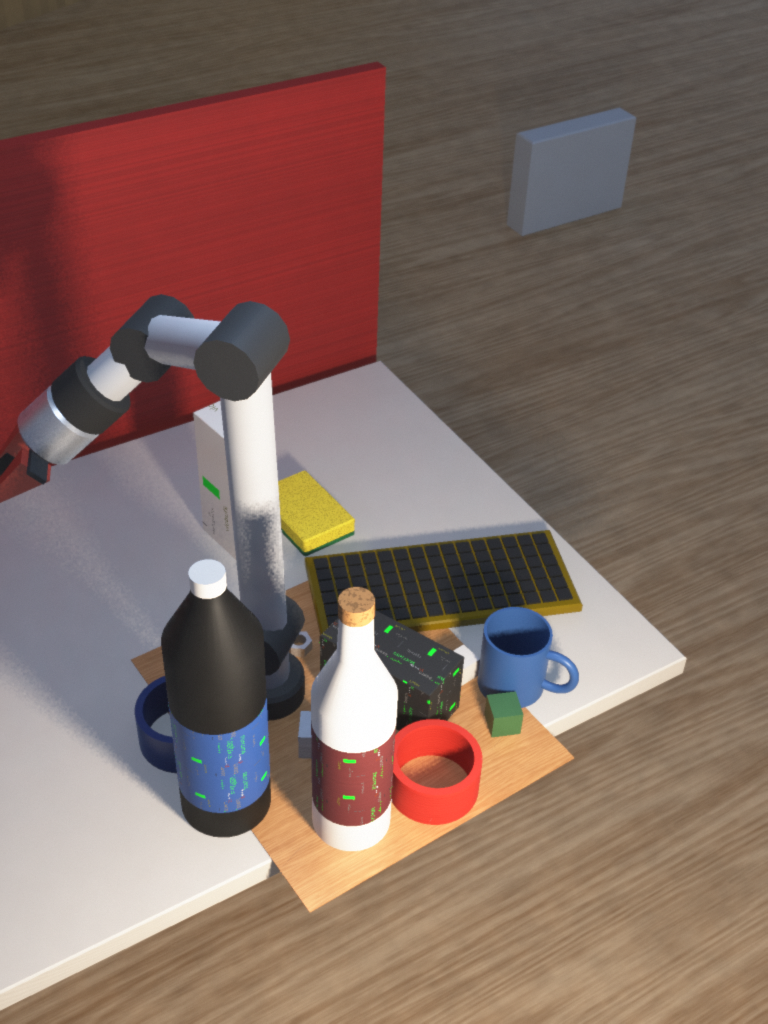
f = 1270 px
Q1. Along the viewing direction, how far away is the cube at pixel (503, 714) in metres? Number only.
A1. 1.30

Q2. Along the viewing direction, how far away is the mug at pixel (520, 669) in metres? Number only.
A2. 1.30

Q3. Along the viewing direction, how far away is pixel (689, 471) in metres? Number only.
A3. 2.68

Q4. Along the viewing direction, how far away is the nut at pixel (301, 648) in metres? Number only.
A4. 1.38

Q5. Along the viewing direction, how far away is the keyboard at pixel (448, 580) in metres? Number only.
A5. 1.46

